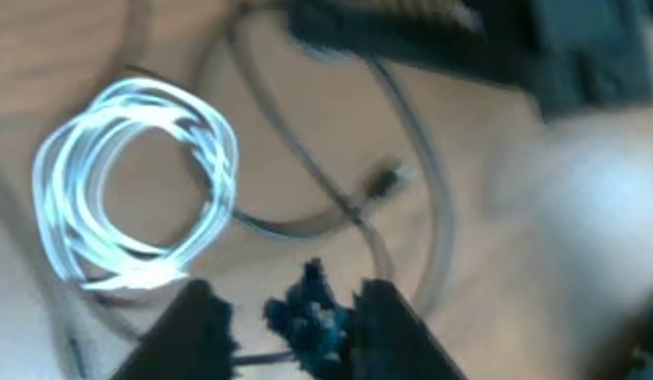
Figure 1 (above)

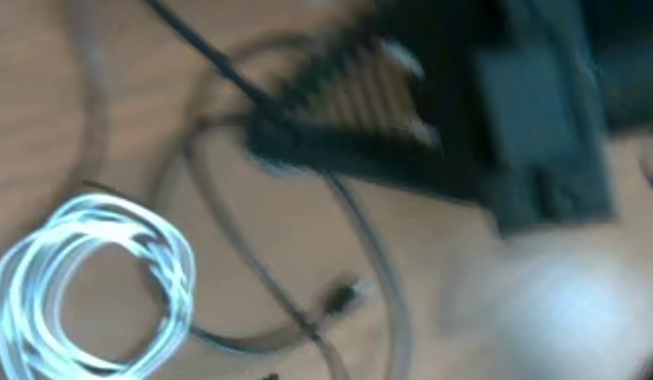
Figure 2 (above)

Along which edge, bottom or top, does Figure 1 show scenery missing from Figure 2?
bottom

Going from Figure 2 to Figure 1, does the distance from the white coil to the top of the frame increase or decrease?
decrease

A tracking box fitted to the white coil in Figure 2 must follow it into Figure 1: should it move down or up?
up

